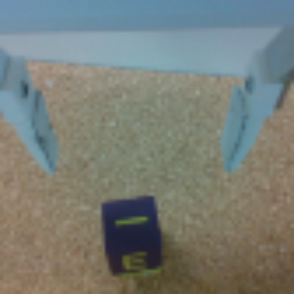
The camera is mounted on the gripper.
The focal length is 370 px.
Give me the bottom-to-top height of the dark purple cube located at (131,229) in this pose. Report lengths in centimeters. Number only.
7.4
